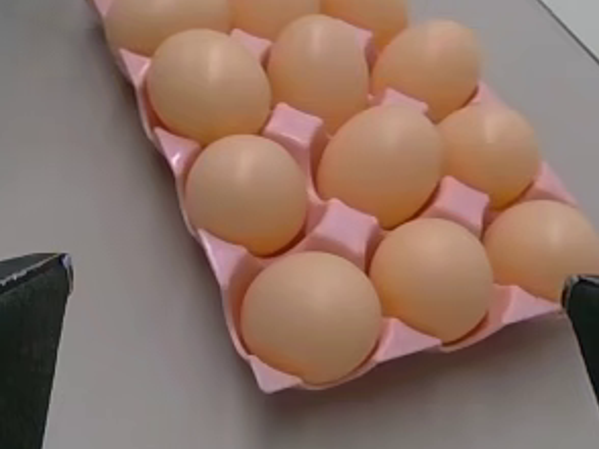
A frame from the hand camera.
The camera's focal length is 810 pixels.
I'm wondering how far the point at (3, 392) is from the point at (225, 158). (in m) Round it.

0.18 meters

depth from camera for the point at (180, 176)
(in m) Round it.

0.26 meters

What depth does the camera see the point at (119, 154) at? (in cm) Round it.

31 centimeters

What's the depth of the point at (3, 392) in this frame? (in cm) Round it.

8 centimeters

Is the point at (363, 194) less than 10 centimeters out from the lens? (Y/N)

N

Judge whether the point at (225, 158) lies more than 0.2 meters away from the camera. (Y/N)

Y

